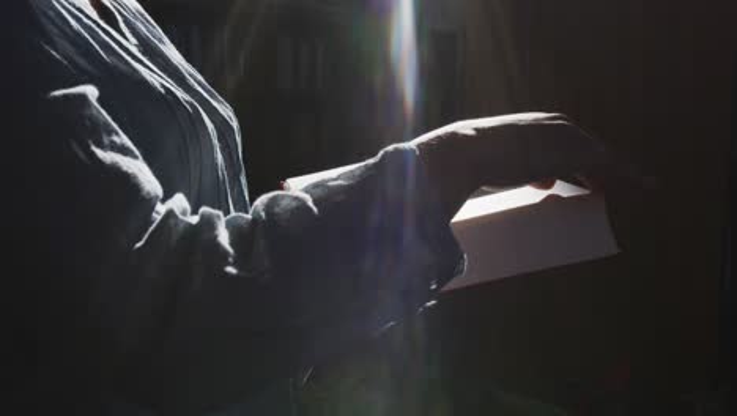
Question: Determine the length of the open book.
a: 6in
b: 2in
c: 11in
d: 3in
Answer: c

